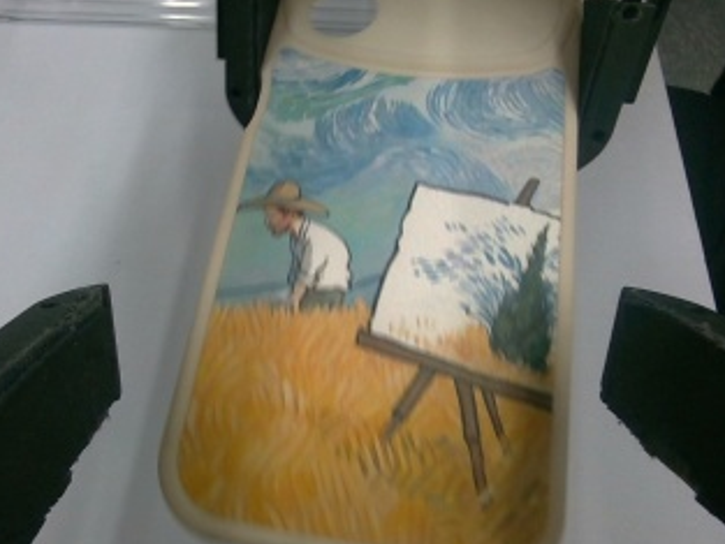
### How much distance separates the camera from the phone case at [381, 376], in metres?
0.100 metres.

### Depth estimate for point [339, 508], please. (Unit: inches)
3.7 inches.

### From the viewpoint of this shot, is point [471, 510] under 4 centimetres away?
Nope.

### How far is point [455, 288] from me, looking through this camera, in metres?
0.105 metres.

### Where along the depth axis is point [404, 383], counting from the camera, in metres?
0.100 metres.

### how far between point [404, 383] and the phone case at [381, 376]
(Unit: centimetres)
0.5 centimetres.

